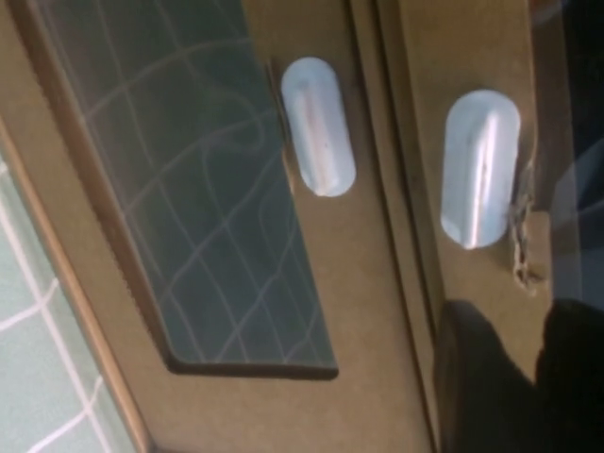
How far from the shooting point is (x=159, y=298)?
0.750 ft

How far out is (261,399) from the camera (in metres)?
0.222

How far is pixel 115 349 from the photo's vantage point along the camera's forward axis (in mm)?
245

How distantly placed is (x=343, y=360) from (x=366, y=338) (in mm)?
15

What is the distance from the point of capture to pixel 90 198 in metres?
0.216

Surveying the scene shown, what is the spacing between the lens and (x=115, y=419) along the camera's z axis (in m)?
0.259

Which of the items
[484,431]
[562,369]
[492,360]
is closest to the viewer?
[484,431]

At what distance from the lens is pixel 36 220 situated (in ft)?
0.736

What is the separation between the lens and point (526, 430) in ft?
0.224

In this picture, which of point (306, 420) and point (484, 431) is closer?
point (484, 431)

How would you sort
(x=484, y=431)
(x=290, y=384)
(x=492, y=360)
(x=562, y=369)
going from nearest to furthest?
1. (x=484, y=431)
2. (x=492, y=360)
3. (x=562, y=369)
4. (x=290, y=384)

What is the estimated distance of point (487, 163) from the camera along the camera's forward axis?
12.7 cm

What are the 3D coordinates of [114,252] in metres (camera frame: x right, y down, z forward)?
(-0.070, 0.008, 0.223)

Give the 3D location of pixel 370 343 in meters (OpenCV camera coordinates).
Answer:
(0.025, 0.036, 0.185)

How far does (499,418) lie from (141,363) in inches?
7.75

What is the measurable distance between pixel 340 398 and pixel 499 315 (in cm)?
7.6

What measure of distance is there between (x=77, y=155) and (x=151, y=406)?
114 millimetres

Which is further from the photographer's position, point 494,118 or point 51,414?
point 51,414

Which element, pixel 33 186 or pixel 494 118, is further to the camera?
pixel 33 186

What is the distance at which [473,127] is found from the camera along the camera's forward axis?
124 millimetres

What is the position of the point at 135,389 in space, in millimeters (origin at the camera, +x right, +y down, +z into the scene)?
(-70, 69, 251)

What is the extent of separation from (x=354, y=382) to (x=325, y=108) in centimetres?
10.1

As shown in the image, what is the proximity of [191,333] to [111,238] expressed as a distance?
0.049m
